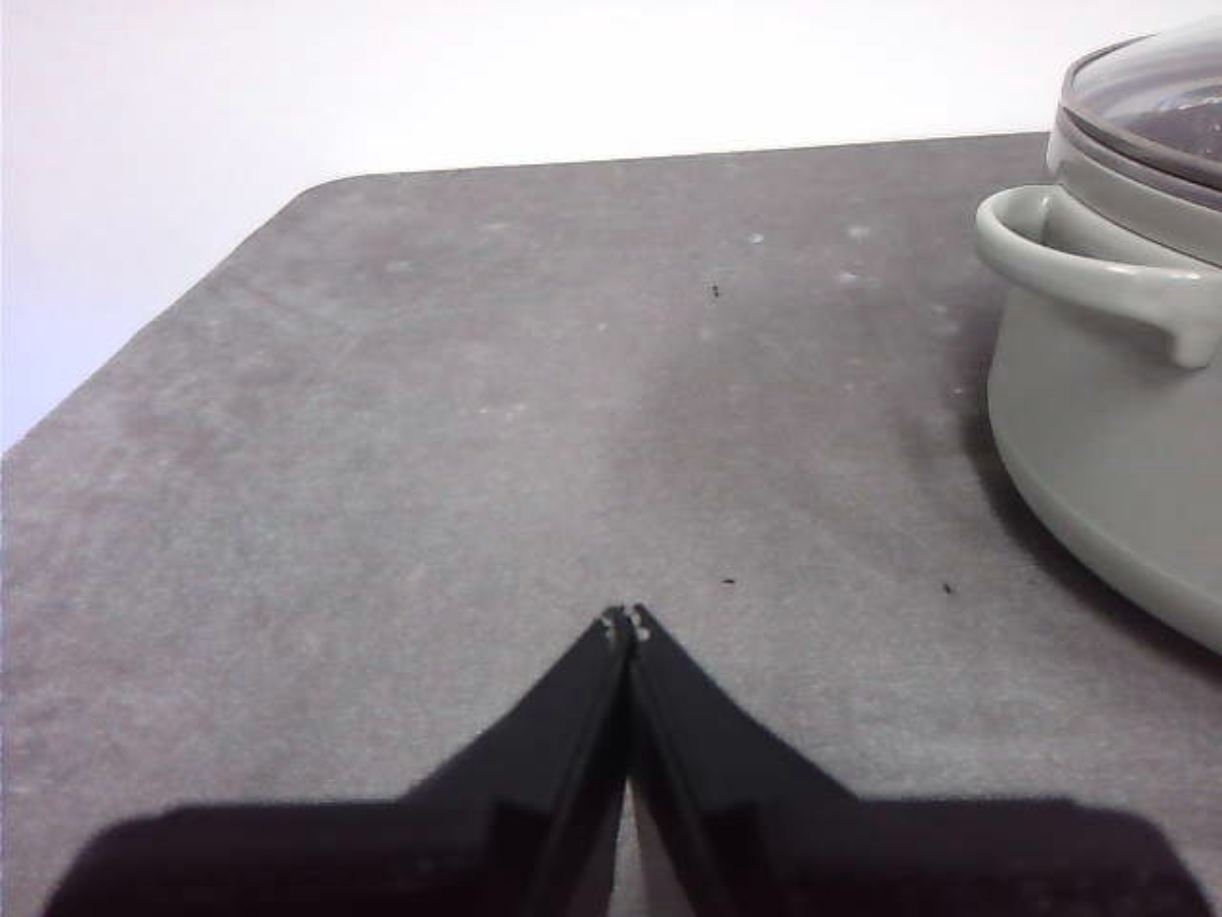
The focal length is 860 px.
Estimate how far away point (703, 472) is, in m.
0.362
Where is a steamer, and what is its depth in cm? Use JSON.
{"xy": [1117, 423], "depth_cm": 24.6}
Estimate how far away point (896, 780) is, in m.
0.238
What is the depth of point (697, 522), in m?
0.336
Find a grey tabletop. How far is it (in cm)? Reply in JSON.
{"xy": [480, 423], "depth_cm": 41.1}
